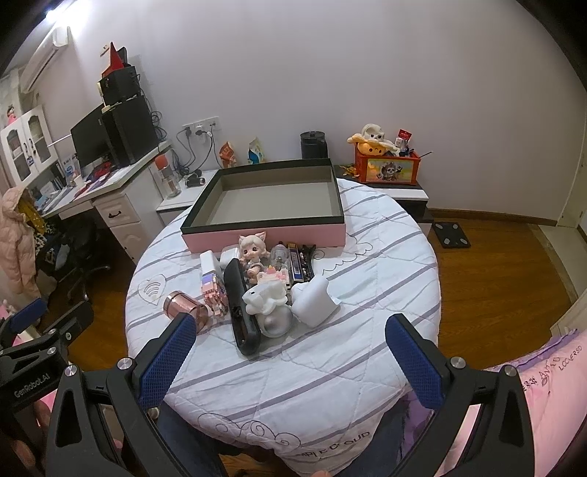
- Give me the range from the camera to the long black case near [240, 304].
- approximately 280 mm
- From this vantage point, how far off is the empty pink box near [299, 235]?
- approximately 357 mm
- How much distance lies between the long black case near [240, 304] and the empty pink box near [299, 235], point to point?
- approximately 145 mm
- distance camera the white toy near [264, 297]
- approximately 248 mm
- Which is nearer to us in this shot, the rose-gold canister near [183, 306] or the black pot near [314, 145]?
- the rose-gold canister
